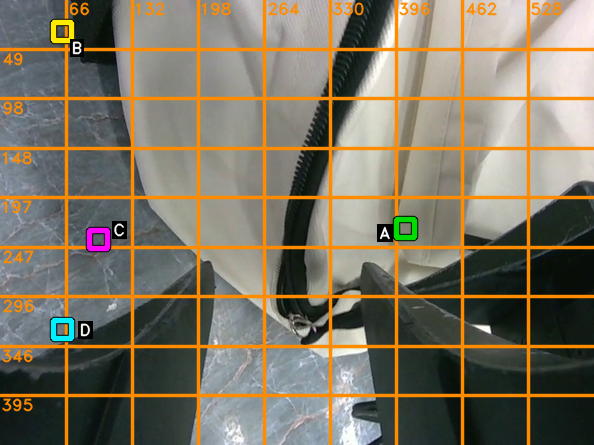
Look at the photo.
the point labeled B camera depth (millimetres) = 163
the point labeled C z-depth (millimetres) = 180
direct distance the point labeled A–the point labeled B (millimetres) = 202
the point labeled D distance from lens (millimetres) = 177
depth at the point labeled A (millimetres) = 249
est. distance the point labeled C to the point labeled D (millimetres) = 43
